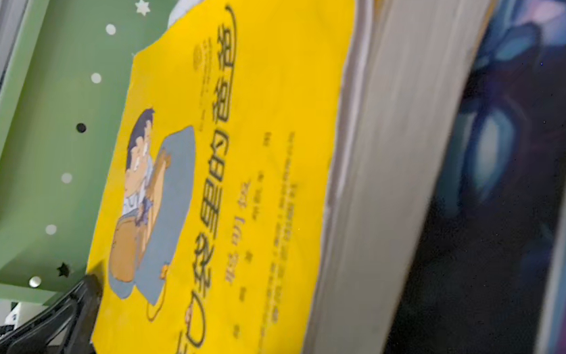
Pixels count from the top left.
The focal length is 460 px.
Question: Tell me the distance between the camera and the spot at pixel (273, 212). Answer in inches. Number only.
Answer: 4.0

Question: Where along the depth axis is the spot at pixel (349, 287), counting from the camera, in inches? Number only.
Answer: 3.4

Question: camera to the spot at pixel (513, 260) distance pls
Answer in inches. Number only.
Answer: 3.2

